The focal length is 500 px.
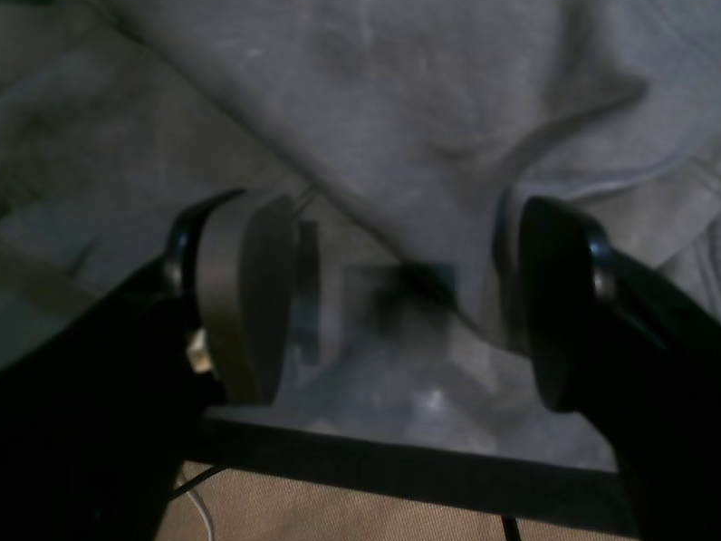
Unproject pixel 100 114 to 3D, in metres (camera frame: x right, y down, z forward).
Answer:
(-0.077, -0.046, 0.154)

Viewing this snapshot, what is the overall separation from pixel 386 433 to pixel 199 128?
0.112m

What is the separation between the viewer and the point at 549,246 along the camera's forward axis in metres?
0.091

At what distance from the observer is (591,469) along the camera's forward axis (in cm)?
15.5

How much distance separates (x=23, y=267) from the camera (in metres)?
0.160

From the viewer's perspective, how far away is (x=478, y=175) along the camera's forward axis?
0.443ft

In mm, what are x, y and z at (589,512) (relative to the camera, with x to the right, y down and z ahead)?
(79, 83, 164)

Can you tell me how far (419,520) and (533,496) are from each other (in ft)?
3.152

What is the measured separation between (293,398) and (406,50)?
11.2cm

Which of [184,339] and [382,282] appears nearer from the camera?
[184,339]

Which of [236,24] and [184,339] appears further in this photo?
[236,24]

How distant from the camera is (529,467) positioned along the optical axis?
6.31 inches

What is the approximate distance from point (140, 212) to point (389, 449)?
4.33 inches

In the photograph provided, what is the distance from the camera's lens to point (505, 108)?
0.431 feet

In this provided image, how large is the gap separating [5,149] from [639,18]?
18.2 centimetres

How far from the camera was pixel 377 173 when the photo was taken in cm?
13.9

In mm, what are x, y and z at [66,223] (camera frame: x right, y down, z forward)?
(-90, -15, 160)

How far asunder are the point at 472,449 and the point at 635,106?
11.3cm

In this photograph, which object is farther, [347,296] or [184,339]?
[347,296]

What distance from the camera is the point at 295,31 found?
0.430 feet

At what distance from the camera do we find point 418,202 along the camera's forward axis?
5.48 inches
